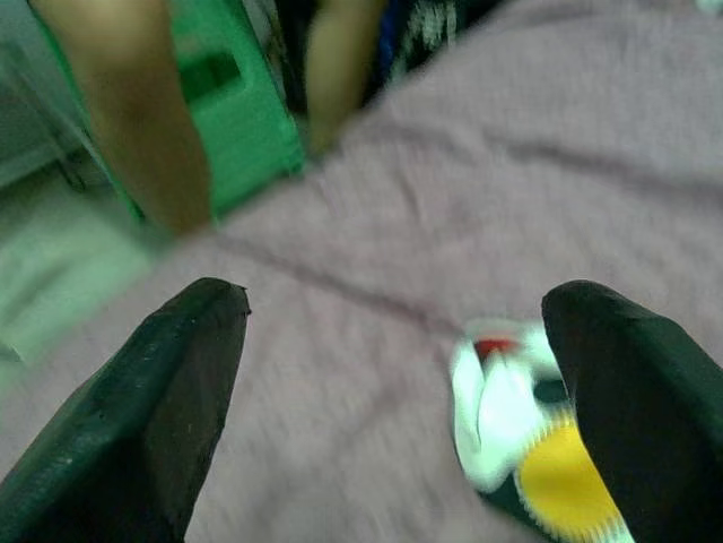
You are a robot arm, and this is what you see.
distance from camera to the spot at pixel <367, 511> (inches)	5
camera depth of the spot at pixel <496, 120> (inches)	12
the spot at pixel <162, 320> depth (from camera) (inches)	3
